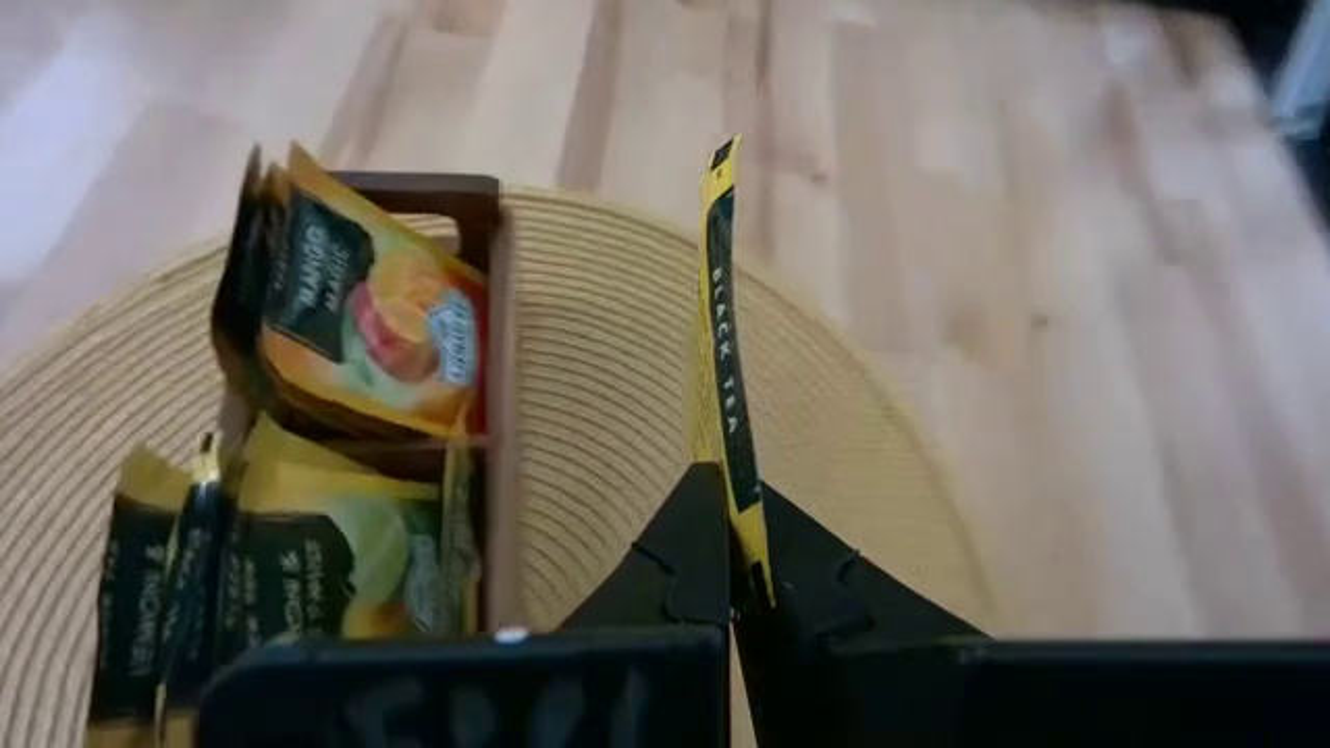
Q1. Ignore everything else; how wide is the dark label at pixel (321, 269) in centimetres?
A1. 2.0 cm.

Q2. How far apart are the dark label at pixel (321, 269) and the yellow tea sachet at pixel (370, 335) in real space, point to point in centimetres?
A2. 2.0 cm.

